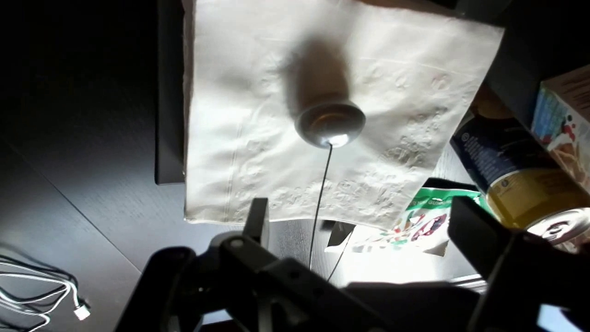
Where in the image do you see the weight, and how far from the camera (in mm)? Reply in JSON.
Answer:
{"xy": [330, 126], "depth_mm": 190}

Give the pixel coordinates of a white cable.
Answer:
(81, 312)

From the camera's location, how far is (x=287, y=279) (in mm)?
89

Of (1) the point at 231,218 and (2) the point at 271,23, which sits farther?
(1) the point at 231,218

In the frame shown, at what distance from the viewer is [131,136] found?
12.05 inches

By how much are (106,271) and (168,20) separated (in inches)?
15.44

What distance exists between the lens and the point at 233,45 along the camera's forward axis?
0.158 m

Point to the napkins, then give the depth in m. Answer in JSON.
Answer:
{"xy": [277, 180], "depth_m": 0.235}

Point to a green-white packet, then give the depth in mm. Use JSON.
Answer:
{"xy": [428, 216], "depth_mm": 448}

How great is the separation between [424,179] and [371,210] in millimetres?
50

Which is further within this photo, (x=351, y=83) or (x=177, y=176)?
(x=177, y=176)

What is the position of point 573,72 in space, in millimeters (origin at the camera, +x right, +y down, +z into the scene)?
(260, -90, 319)

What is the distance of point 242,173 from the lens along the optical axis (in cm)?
22.3

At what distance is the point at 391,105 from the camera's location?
204 mm

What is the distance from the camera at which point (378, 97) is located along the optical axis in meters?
0.199

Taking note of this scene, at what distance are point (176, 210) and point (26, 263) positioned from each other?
217 mm

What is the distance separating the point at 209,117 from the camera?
18.4 centimetres

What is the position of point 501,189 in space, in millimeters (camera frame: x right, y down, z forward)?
(152, 16, 252)

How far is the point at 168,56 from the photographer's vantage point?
0.726ft

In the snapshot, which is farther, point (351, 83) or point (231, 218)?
point (231, 218)

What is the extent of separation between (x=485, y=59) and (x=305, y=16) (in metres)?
0.108
